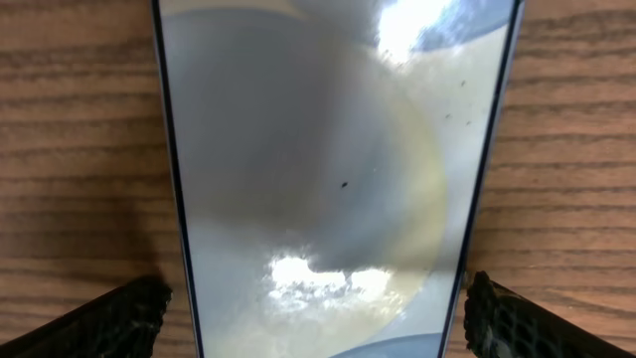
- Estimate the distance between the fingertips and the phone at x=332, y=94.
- around 2.3 inches
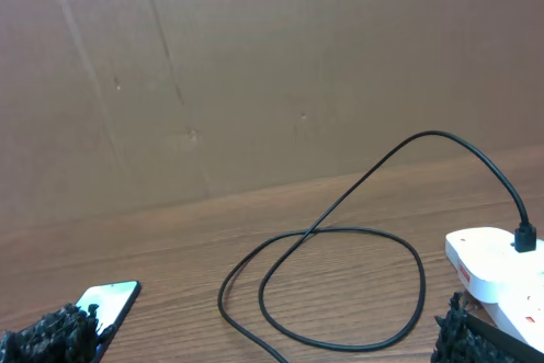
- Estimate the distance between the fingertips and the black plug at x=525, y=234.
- around 10.5 inches
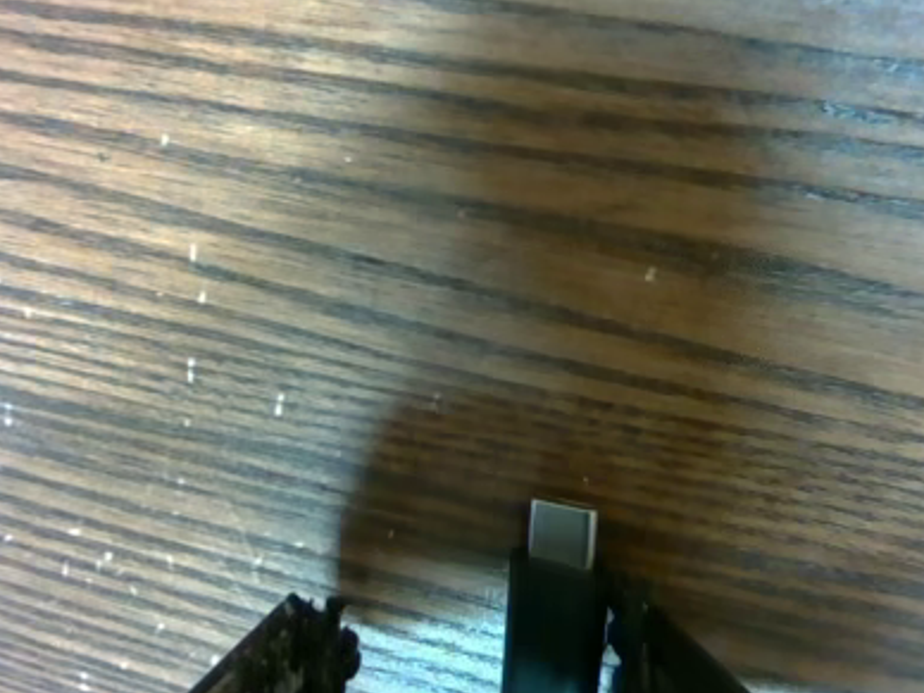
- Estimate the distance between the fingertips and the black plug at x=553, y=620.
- around 0.4 inches
